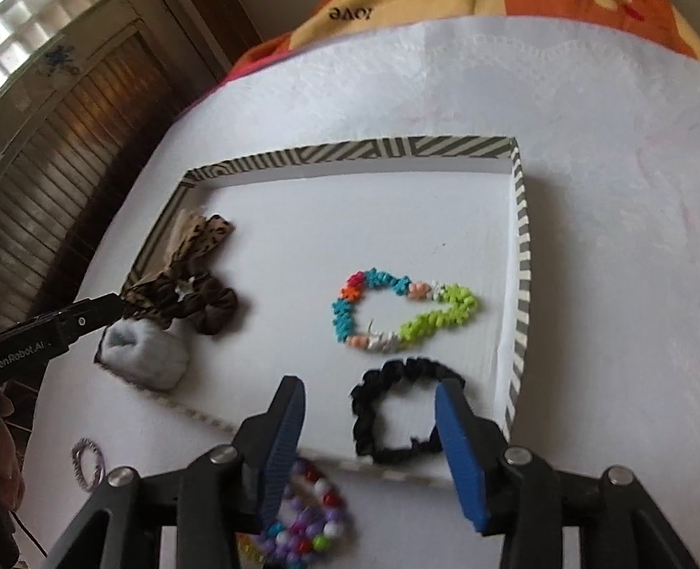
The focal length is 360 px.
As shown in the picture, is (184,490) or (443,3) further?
(443,3)

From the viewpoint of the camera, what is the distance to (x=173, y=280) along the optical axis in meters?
0.282

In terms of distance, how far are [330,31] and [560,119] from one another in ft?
0.943

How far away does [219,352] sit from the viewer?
25.8 centimetres

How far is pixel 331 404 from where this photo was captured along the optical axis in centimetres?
21.0

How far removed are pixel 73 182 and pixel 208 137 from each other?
28.5 cm

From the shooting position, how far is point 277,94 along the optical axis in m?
0.364

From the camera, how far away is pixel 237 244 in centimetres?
31.0

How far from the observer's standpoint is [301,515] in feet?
0.548

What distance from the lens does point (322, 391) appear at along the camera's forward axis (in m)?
0.217

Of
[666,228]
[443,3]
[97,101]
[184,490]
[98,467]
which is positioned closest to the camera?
[184,490]

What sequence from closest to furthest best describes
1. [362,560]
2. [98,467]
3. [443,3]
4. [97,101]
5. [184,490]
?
1. [184,490]
2. [362,560]
3. [98,467]
4. [443,3]
5. [97,101]

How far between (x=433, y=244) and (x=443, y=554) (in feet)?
0.650

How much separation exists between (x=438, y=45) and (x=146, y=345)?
1.200ft

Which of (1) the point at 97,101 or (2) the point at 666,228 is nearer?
(2) the point at 666,228

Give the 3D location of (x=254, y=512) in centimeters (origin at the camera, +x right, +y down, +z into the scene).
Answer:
(-2.1, 4.7, 6.1)

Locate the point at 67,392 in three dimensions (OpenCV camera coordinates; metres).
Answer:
(-0.340, 0.124, 0.311)

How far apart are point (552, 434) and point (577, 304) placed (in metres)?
0.082

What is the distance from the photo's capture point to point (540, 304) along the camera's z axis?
0.197 meters

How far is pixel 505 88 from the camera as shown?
0.257 meters

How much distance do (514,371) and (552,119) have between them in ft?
0.718

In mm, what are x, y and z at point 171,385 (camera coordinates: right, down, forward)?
(-142, 79, 249)

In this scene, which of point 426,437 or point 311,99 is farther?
point 311,99
